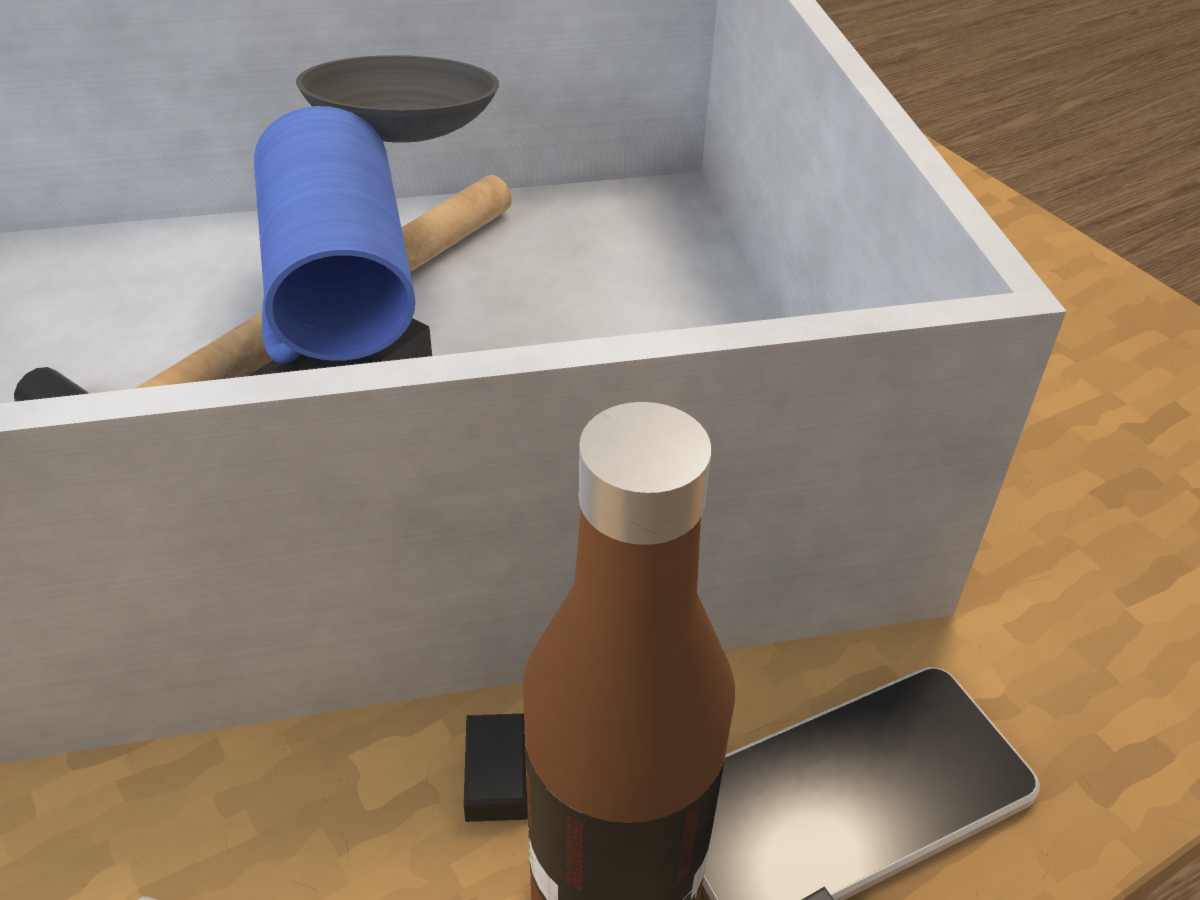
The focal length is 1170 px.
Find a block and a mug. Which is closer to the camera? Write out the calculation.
Block: pixel (495, 768), depth ≈ 44.7 cm
Mug: pixel (326, 215), depth ≈ 50.8 cm
Comparison: 44.7 < 50.8
Closer: block
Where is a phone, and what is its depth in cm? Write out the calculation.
Pixel: (861, 792)
Edge pixels: (817, 714), (888, 877)
Apparent span = √((888 − 817)² + (877 − 714)²) = 178 px
Physical span ≈ 6.9 cm
Distance from the camera = focal length × physical span / apparent span = 1170 × 6.9 / 178 = 45.4 cm
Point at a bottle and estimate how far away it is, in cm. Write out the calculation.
Pixel: (629, 676)
Edge pixels: (532, 651), (722, 651)
Apparent span = 722 − 532 = 190 px
Physical span ≈ 5.2 cm
Distance from the camera = focal length × physical span / apparent span = 1170 × 5.2 / 190 = 32.0 cm
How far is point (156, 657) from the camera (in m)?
0.437
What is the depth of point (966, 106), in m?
2.172
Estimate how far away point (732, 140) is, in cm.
71.8
